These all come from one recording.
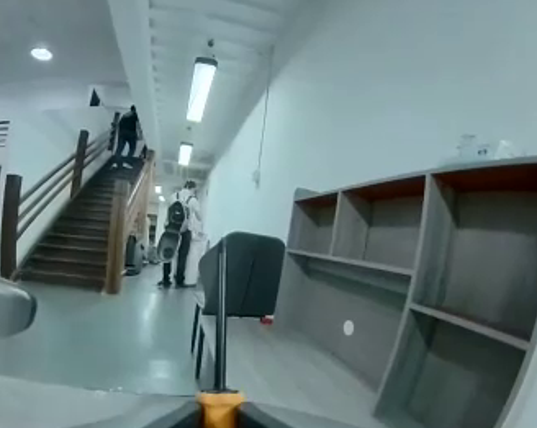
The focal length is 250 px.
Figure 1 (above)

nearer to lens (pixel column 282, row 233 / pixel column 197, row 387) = Pixel column 197, row 387.
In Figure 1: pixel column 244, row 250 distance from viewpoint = 1.1 m.
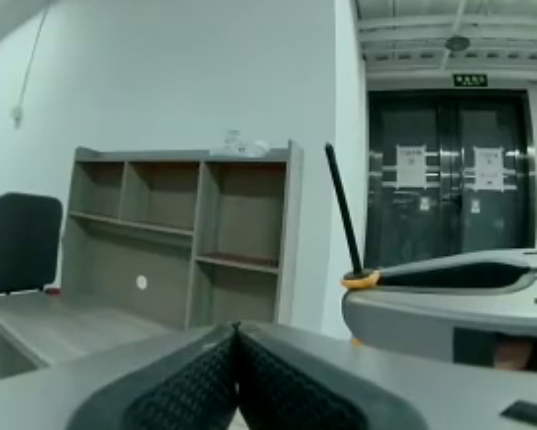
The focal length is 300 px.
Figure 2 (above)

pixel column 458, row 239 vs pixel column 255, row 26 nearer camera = Pixel column 255, row 26.
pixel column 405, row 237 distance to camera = 3.3 m.
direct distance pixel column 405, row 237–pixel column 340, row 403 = 3.5 m.
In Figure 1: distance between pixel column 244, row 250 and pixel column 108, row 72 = 5.6 m.
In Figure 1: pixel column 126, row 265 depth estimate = 3.3 m.
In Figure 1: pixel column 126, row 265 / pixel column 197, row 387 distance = 3.0 m.
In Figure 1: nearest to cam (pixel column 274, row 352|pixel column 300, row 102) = Pixel column 274, row 352.
